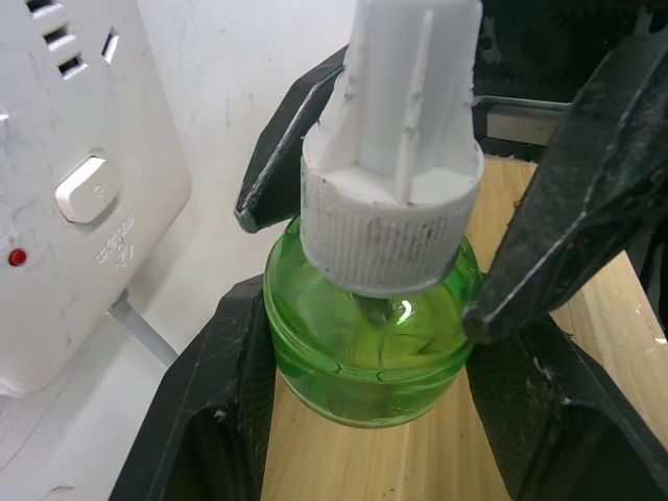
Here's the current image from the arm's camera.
Checking: how far is the white switch seen at (89, 190) from my camera right now? Tell me briefly. -> That's 0.106 m.
how far is the spot at (46, 61) from the spot at (644, 334) in real life
Tell me briefly. -> 0.405 m
Give the depth of the spot at (95, 427) relative to the camera. Tell me briefly. -> About 0.165 m.
What's the z-distance of the spot at (241, 315) from the camera? Tell me briefly. -> It's roughly 0.070 m from the lens.
How far away from the viewer does the spot at (297, 344) sit? Tell me briefly. -> The depth is 0.070 m.
whether the spot at (644, 334) is farther from the viewer than the spot at (46, 61)
Write 1 for yes and 0 for no. -> 1
Depth estimate for the spot at (339, 451), please. Tell me briefly. -> It's about 0.279 m away.
